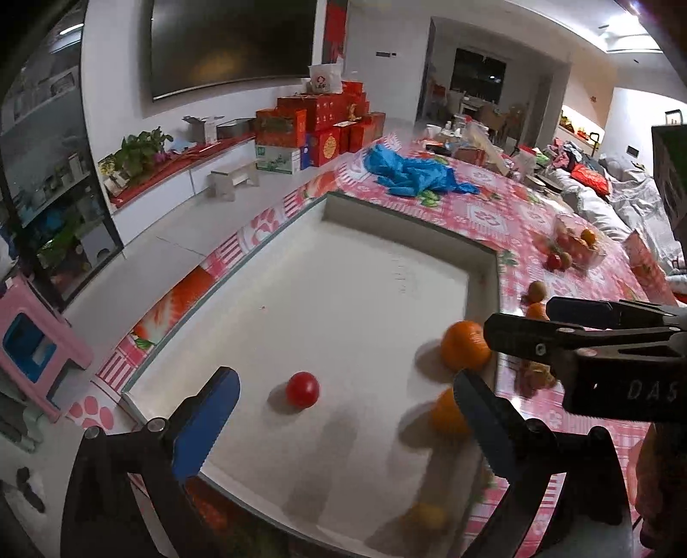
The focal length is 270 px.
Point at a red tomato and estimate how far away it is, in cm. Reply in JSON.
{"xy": [301, 388], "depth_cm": 15.0}
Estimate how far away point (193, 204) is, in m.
1.376
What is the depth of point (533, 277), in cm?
28.8
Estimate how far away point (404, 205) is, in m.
0.372
